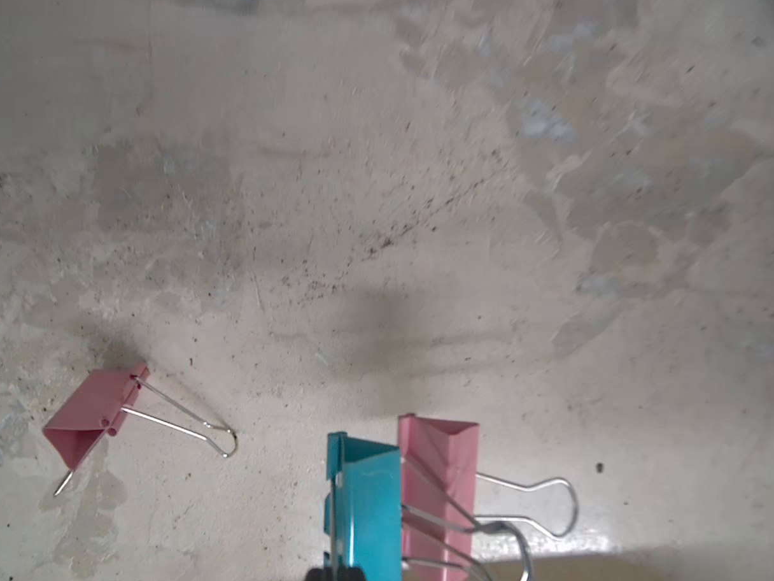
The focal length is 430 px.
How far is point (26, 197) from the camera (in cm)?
20.0
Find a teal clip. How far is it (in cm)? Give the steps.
Location: (356, 534)
Opposite edges: (329, 533), (401, 533)
Size in the image = 401 - 329 = 72 px
Real size: about 2.0 cm
Distance from the camera = focal length * real size / size in the image = 430 * 2.0 / 72 = 11.9 cm
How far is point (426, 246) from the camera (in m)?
0.19
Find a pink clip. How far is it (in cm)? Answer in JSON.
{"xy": [432, 441], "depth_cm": 15.7}
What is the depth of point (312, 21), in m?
0.18
